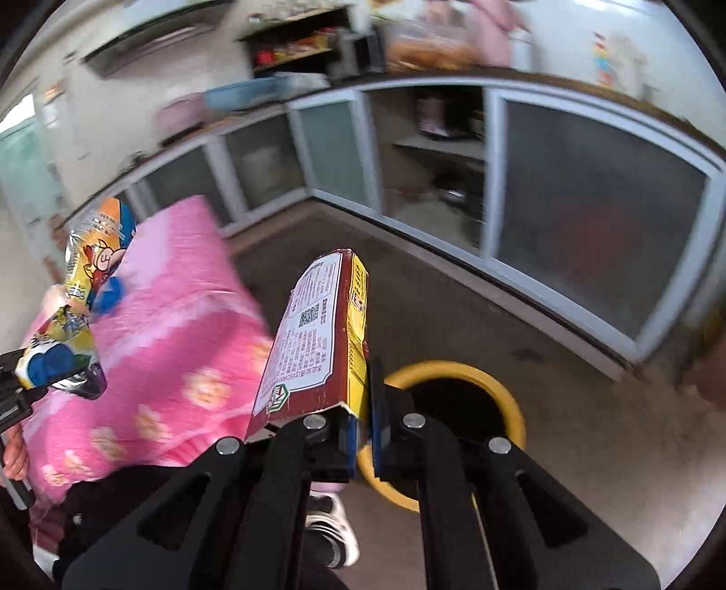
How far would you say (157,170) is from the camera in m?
0.991

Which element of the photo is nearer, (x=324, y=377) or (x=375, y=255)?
(x=324, y=377)

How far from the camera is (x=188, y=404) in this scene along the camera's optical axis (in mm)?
243

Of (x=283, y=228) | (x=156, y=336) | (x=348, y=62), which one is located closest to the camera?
(x=156, y=336)

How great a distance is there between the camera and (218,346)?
26.6 centimetres

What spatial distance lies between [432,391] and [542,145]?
1.963ft

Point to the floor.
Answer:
(590, 454)

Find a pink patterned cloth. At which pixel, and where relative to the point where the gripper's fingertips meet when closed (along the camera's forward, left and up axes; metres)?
[181, 345], offset (0.129, 0.201, -0.019)

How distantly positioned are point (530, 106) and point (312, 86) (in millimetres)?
1562

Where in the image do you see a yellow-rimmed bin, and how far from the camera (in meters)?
[458, 372], 0.468 meters

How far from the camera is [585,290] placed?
56.9cm

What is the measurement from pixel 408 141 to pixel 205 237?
879 millimetres

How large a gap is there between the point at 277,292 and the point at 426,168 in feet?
2.881

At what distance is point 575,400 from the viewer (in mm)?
579

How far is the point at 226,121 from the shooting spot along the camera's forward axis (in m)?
1.085

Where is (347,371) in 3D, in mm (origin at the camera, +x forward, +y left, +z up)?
(96, 5, -27)

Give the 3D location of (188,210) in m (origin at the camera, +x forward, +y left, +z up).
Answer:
(0.625, 0.473, 0.228)

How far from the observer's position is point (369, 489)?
1.808ft

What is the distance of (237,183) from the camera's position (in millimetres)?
1307

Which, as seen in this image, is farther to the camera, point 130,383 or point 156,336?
point 156,336
